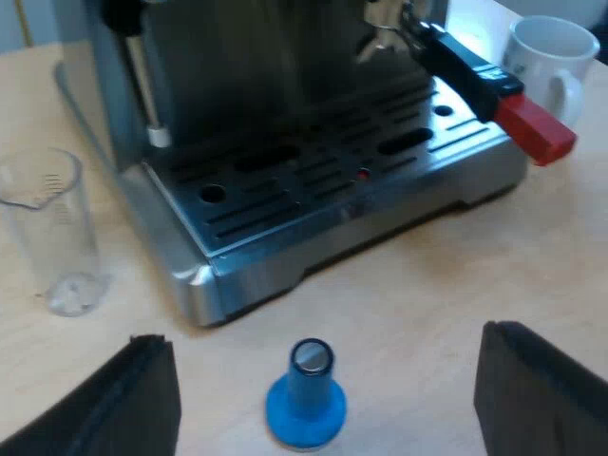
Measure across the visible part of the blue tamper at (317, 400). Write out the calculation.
Real size ≈ 4.7 cm
Opposite edges: (278, 379), (345, 416)
Size in the image = sqrt((345 - 278)^2 + (416 - 379)^2) = 77 px
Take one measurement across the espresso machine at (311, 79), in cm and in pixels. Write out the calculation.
Real size ≈ 31.8 cm
Opposite edges: (107, 176), (445, 17)
Size in the image = sqrt((445 - 107)^2 + (176 - 17)^2) = 374 px
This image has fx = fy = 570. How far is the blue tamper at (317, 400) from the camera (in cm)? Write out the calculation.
Depth = focal length * real size / size in the image = 570 * 4.7 / 77 = 34.8 cm
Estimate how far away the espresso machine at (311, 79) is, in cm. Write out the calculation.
Depth = focal length * real size / size in the image = 570 * 31.8 / 374 = 48.5 cm
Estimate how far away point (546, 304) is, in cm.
43.6
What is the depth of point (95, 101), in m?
0.41
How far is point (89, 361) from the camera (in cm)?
37.9
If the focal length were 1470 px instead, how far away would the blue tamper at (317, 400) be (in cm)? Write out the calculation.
Depth = focal length * real size / size in the image = 1470 * 4.7 / 77 = 89.7 cm
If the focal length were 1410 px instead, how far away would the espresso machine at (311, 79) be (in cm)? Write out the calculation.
Depth = focal length * real size / size in the image = 1410 * 31.8 / 374 = 119.9 cm
